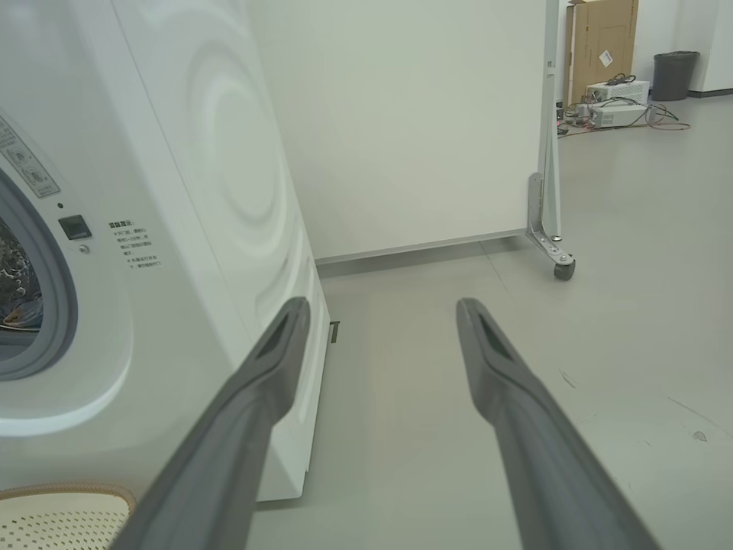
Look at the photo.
Input: Find the depth of point [727, 45].
A. 6956 mm
B. 2850 mm
C. 4452 mm
D. 10867 mm
Output: B
Input: Judging from the image, how far is point [86, 111] from point [727, 45]?
A. 4242 mm
B. 1216 mm
C. 2271 mm
D. 7922 mm
Output: A
Input: What's the distance from my viewpoint to point [629, 155]?
A. 3042 mm
B. 4959 mm
C. 1867 mm
Output: C
